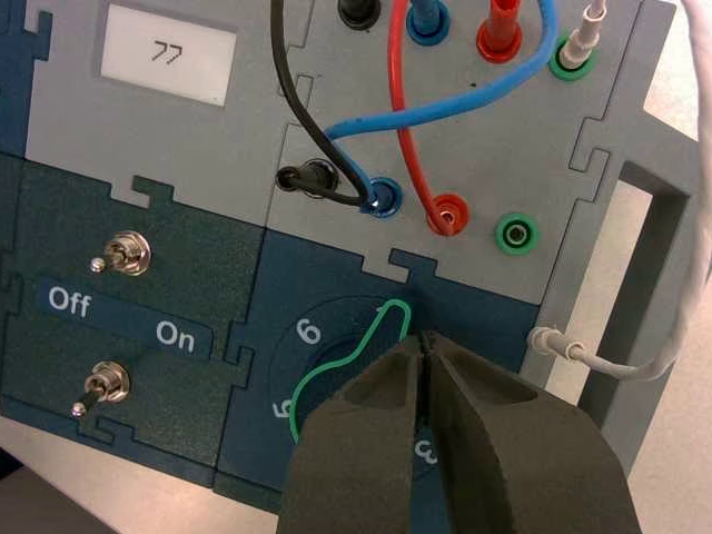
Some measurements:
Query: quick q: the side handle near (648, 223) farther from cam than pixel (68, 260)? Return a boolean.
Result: false
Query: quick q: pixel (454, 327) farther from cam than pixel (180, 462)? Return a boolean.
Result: false
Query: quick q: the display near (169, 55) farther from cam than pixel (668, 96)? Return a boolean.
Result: false
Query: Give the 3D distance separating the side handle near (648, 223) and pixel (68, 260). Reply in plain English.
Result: approx 21.3 centimetres
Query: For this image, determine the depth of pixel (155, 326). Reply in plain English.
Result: I'd say 18.6 centimetres.
